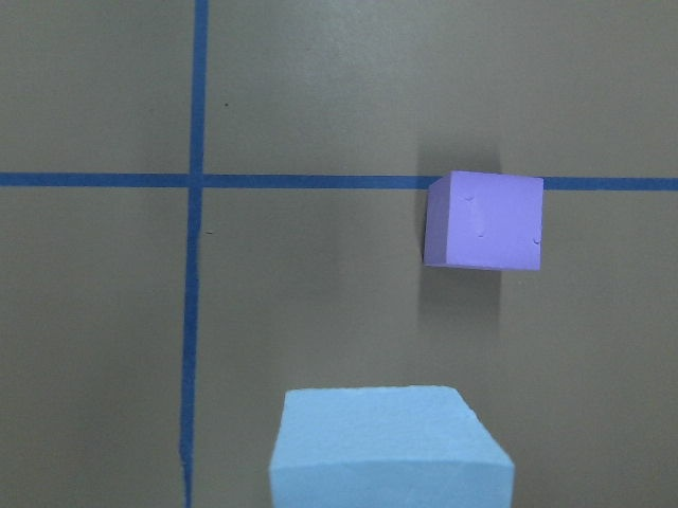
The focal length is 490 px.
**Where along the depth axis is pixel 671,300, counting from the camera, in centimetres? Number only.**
37.8

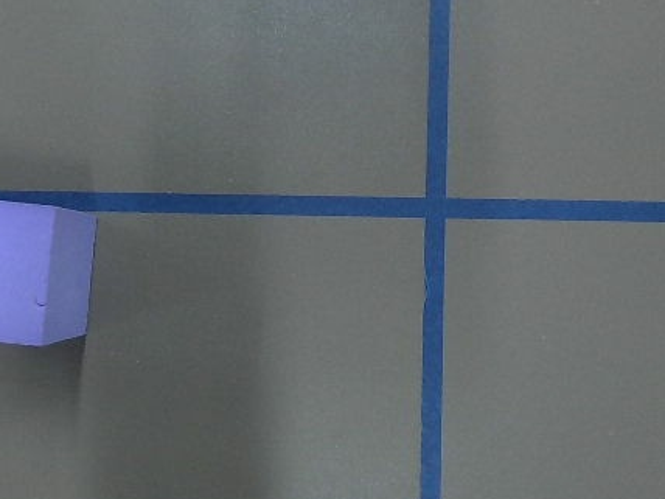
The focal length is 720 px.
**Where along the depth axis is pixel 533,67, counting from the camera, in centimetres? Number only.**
36.8

